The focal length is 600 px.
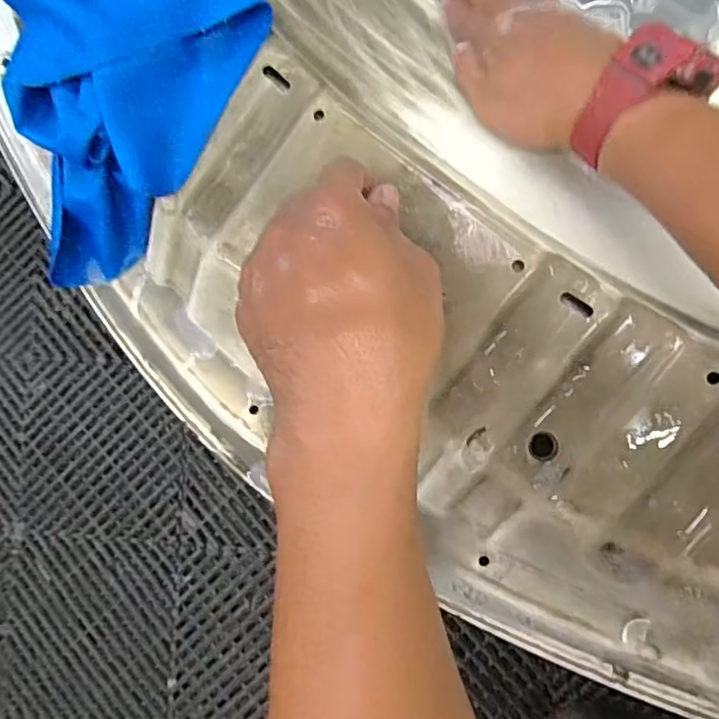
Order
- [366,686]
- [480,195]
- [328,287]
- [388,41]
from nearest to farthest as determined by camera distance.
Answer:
[366,686], [328,287], [480,195], [388,41]

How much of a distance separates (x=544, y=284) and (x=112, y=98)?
273mm

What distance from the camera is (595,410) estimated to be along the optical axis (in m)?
0.330

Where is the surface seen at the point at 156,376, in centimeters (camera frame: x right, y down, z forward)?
(-14.1, 1.1, 42.2)

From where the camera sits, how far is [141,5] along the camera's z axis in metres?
0.355

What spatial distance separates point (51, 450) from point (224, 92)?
0.499 metres

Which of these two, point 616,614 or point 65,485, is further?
point 65,485

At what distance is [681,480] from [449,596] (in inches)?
6.11

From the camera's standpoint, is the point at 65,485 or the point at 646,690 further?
the point at 65,485

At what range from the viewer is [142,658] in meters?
0.666

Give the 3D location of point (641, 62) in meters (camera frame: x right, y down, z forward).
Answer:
(0.143, -0.151, 0.295)

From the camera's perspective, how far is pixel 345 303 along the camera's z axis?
0.228 metres

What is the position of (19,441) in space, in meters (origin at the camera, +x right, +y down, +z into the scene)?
(-0.394, 0.095, 0.706)

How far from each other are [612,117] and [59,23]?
325 millimetres

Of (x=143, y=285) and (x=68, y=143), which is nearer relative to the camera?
(x=68, y=143)

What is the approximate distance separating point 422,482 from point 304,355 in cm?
17.9

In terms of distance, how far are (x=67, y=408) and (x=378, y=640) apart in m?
0.603

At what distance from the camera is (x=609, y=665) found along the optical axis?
0.357 m

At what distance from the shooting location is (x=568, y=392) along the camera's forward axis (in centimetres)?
33.3

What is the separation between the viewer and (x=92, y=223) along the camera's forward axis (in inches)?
16.19

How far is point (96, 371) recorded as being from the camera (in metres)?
0.699

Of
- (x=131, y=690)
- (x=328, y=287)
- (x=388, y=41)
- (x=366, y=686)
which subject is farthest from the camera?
(x=131, y=690)

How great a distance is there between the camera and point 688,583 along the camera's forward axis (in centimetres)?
32.7
